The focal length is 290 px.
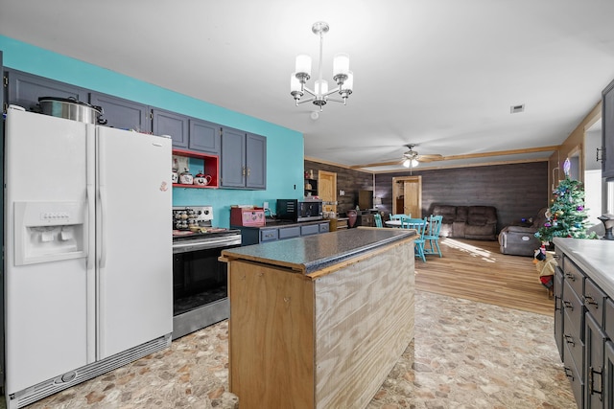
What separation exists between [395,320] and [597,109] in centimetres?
378

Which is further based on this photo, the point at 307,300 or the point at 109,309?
the point at 109,309

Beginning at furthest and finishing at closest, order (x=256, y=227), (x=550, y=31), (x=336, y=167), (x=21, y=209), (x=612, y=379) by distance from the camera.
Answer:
(x=336, y=167) → (x=256, y=227) → (x=550, y=31) → (x=21, y=209) → (x=612, y=379)

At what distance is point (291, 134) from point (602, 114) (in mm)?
3795

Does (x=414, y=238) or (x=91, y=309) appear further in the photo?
(x=414, y=238)

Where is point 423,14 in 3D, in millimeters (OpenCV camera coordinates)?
(755, -1231, 1856)

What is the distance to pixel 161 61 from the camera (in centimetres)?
250

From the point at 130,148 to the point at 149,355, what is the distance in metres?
1.64

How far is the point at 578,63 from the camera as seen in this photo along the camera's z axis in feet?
8.21

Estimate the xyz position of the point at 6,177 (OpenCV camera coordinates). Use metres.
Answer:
(-1.75, -0.16, 1.67)

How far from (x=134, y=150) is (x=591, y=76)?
4.15 m

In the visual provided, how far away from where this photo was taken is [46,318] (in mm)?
1794

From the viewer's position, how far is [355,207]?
941 centimetres

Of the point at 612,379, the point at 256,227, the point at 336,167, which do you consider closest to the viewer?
the point at 612,379

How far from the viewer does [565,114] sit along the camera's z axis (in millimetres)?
3914

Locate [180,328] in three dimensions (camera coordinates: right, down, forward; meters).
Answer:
(-1.13, 1.11, 2.57)

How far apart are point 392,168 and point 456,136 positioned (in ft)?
15.1

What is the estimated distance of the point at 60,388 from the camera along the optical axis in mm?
1868

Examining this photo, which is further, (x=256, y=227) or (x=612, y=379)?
(x=256, y=227)

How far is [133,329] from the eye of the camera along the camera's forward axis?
2188 millimetres

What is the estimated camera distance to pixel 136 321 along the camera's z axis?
7.23 ft

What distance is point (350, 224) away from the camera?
762 centimetres

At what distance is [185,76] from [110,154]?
1.16 meters
